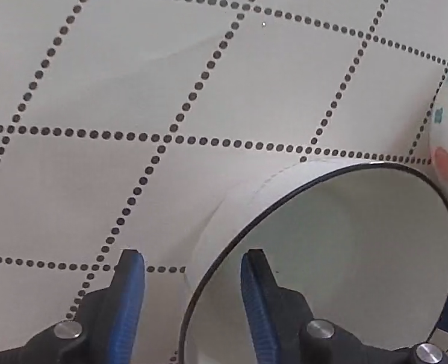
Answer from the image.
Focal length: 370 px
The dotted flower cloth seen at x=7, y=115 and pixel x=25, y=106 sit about 0.3 inches from each other.
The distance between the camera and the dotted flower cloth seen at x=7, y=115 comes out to 4.8 inches.
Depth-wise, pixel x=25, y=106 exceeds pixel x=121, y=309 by 1.4 inches.
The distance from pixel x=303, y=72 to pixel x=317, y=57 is 0.4 inches.
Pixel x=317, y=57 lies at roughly 5.9 inches from the camera.
